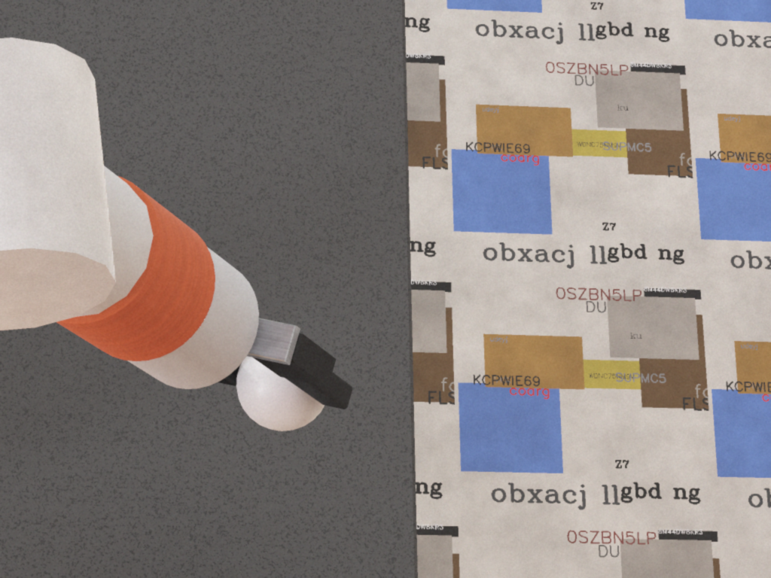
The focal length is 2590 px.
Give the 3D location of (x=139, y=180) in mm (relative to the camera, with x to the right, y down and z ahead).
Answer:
(-134, -59, 1408)

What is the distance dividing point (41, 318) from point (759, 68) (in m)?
1.429

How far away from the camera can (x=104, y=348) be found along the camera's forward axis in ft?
3.374

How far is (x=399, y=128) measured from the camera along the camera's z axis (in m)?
1.439

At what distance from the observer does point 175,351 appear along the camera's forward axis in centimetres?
104.4

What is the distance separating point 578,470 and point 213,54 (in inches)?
30.55

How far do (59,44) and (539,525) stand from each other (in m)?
0.801

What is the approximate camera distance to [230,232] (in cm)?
140.3

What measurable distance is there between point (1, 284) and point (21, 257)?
0.023 metres

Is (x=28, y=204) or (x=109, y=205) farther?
(x=109, y=205)

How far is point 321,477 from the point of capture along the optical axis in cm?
135.5

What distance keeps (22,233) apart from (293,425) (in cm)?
31.3

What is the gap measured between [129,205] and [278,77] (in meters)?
0.477

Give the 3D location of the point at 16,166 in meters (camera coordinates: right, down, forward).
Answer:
(-0.128, -0.042, 0.899)

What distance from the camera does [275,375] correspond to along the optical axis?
46.02 inches

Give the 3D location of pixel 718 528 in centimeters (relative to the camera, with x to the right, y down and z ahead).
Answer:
(27.2, 19.6, 211.6)

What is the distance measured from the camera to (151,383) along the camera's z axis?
136.4cm

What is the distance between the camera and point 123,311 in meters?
0.990

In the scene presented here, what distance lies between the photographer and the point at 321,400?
1.165 m
